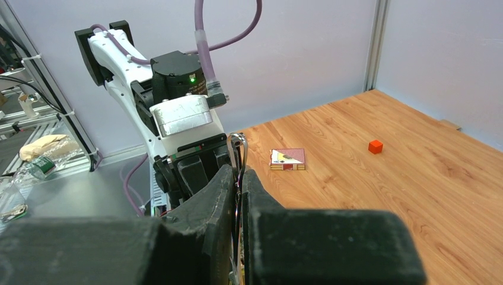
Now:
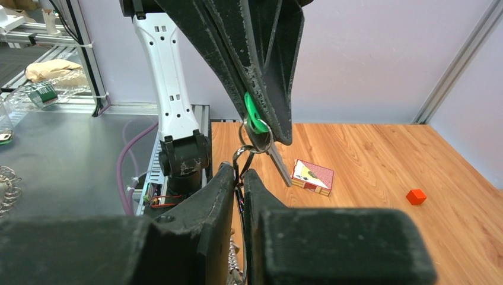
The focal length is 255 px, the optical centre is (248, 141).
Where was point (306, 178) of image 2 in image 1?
[282, 161]
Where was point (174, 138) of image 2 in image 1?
[161, 156]
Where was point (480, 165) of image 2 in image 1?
[422, 107]
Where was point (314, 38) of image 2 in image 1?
[254, 50]
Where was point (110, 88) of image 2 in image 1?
[99, 144]
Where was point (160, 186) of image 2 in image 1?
[165, 206]
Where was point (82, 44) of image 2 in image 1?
[66, 113]
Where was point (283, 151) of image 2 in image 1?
[259, 147]
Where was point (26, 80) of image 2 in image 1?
[22, 161]
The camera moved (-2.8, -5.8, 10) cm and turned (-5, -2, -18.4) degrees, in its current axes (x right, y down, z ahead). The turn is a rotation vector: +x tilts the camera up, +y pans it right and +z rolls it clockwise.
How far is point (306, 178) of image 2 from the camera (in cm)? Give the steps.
Match in image 1: (282, 161)
Lens distortion: small
With the camera's turn undone = (282, 161) rotated by (5, 2, 18.4) degrees = (286, 150)
Disparity in y = 150 − 178 = -28 px
Pixels from centre = 150 − 141 = 9 px
Depth = (focal length × move down − pixels from centre × move ahead) ÷ disparity = (255 × (-5.8) − 9 × 10) ÷ (-28) = (-1479 − 90) ÷ (-28) = -1569 ÷ (-28) = 56.0 cm
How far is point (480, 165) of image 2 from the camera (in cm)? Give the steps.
Match in image 1: (422, 107)
Lens distortion: small
With the camera's turn undone = (422, 107) rotated by (5, 2, 18.4) degrees = (442, 144)
Disparity in x = 442 − 480 = -38 px
Pixels from centre = 442 − 248 = 194 px
Depth = (focal length × move right − pixels from centre × move ahead) ÷ disparity = (255 × (-2.8) − 194 × 10) ÷ (-38) = (-714 − 1940) ÷ (-38) = -2654 ÷ (-38) = 69.8 cm
